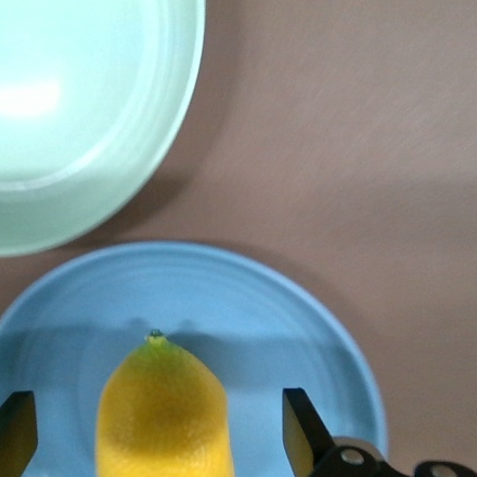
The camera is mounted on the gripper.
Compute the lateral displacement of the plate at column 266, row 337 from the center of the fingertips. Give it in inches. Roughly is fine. right: 2
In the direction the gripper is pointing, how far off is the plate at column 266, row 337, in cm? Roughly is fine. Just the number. 4
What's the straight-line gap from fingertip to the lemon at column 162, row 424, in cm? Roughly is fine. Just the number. 1
